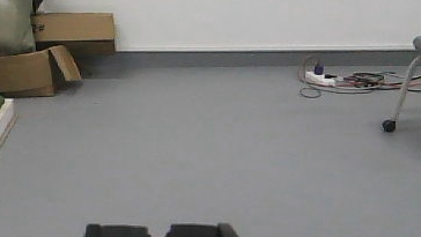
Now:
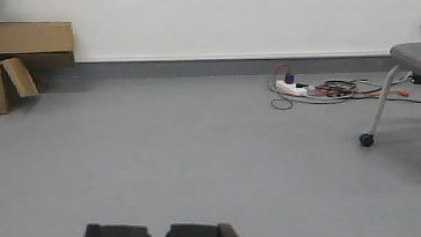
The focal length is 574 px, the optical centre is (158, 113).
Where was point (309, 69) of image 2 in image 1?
[338, 62]
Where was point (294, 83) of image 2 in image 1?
[323, 74]
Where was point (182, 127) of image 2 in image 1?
[214, 111]
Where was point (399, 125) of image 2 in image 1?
out of view
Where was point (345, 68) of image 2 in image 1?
[373, 61]
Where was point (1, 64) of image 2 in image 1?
[49, 50]
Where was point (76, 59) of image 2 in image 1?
[117, 48]
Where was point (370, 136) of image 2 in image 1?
[392, 123]
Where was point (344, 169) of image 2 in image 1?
[365, 151]
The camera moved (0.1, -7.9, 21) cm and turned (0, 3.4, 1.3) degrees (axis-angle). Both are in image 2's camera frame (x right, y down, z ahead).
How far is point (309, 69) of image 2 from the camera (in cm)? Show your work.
In image 1: (338, 62)
Lens distortion: small
Without the rotation = (338, 62) rotated by (0, -3.4, -1.3) degrees = (300, 59)
Shift in y = 59 - 69 = -10 px
Pixels from centre = 59 - 113 = -54 px
Depth = (focal length * move down - pixels from centre * move ahead) / shift = (574 * (-7.9) - (-54) * 21) / (-10) = (-4534.6 - (-1134)) / (-10) = -3400.6 / (-10) = 340.1 cm
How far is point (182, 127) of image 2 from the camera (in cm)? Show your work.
In image 1: (214, 111)
Lens distortion: small
Without the rotation = (214, 111) rotated by (0, -3.4, -1.3) degrees = (180, 110)
Shift in y = 110 - 127 = -17 px
Pixels from centre = 110 - 113 = -3 px
Depth = (focal length * move down - pixels from centre * move ahead) / shift = (574 * (-7.9) - (-3) * 21) / (-17) = (-4534.6 - (-63)) / (-17) = -4471.6 / (-17) = 263.0 cm
